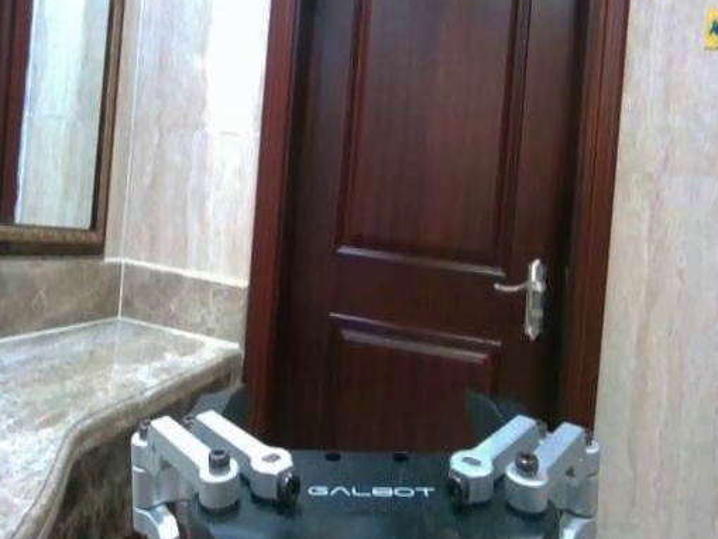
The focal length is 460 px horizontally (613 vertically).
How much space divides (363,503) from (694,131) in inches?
47.12

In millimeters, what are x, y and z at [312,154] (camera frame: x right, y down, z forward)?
(-127, -238, 1244)

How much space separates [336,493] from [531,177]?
1150 mm

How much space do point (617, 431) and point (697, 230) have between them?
37.0 centimetres

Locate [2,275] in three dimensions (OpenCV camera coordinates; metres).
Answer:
(-0.705, 0.009, 0.863)

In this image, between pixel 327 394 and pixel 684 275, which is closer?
pixel 684 275

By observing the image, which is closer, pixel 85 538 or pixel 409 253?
pixel 85 538

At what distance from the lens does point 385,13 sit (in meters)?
1.220

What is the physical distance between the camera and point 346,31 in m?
1.233

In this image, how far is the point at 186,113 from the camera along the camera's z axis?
120.5 centimetres

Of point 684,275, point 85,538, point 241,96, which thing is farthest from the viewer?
point 241,96

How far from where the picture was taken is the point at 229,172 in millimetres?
1183

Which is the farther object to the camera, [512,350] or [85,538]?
[512,350]

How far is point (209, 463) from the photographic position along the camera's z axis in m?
0.126

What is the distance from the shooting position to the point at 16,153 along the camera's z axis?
126.0 centimetres

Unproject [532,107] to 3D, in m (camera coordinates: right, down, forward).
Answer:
(0.437, -0.307, 1.165)

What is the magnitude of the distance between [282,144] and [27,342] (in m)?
0.644

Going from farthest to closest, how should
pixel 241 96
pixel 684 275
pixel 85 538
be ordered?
pixel 241 96 → pixel 684 275 → pixel 85 538

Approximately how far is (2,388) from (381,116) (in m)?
0.932

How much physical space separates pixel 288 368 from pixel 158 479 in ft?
3.630

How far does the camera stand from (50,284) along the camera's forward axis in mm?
976

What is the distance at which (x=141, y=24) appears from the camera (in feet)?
4.047

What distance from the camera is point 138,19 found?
48.19 inches
